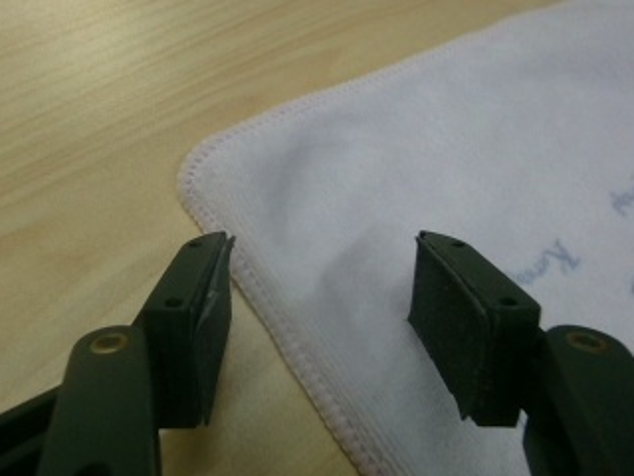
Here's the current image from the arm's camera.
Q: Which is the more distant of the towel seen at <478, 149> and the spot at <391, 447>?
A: the towel seen at <478, 149>
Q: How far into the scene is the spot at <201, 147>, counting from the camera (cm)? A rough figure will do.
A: approx. 13 centimetres
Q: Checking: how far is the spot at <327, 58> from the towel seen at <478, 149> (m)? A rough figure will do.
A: approx. 0.06 metres
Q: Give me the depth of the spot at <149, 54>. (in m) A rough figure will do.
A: approx. 0.14 metres
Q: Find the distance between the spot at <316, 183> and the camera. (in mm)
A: approx. 132 millimetres
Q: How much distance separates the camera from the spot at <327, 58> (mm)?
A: approx. 159 millimetres
